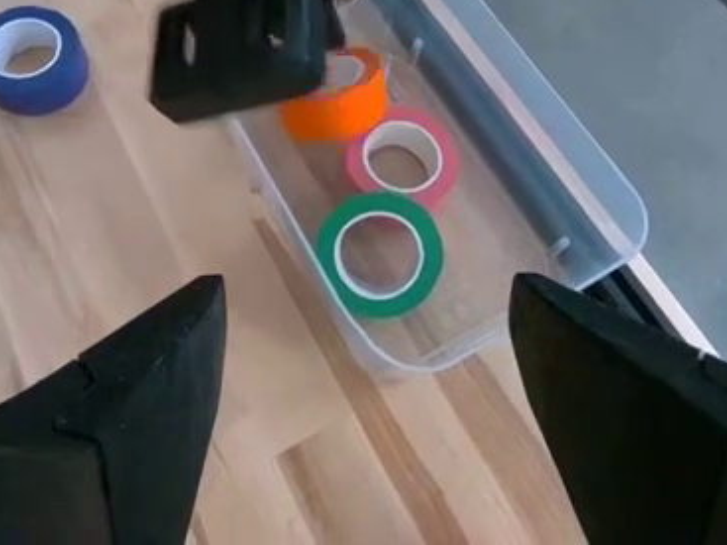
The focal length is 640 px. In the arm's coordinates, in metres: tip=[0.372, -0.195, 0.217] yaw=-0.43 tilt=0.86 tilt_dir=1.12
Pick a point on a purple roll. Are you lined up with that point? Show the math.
Purple roll: at (28, 56)
Spot straight below the gripper: (324, 454)
Error right in the image ≈ -0.180 m
Error up in the image ≈ 0.217 m
Image right, in the arm's axes = (cos(yaw), sin(yaw)) = (cos(-0.43), sin(-0.43)) = (0.909, -0.417)
Image up, in the arm's axes = (-sin(yaw), cos(yaw)) = (0.417, 0.909)
Move = error right × image right + error up × image up = -0.180 × (0.909, -0.417) + 0.217 × (0.417, 0.909) = (-0.073, 0.272) m
New position = tip + move = (0.372, -0.195) + (-0.073, 0.272) = (0.299, 0.077) m
Distance to move = √((-0.073)² + 0.272²) = 0.282 m
Lined up (within 0.02 m)? 0.282 ≥ 0.02, so no
